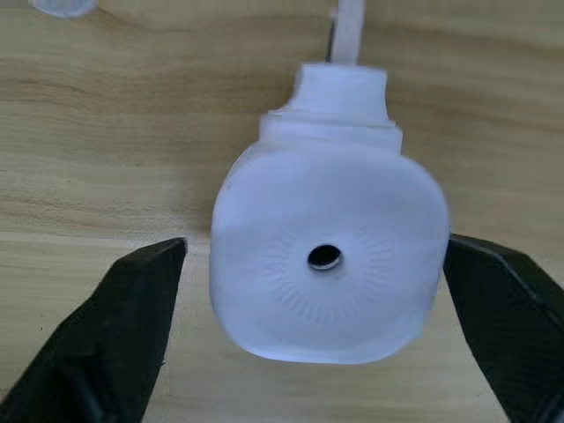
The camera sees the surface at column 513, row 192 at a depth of 116 mm.
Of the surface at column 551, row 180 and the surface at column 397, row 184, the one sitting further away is the surface at column 551, row 180.
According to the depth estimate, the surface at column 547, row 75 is 102 mm from the camera.
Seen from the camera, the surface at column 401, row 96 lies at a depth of 101 mm.
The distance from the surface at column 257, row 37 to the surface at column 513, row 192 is 98 mm.
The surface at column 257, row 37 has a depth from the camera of 95 mm.
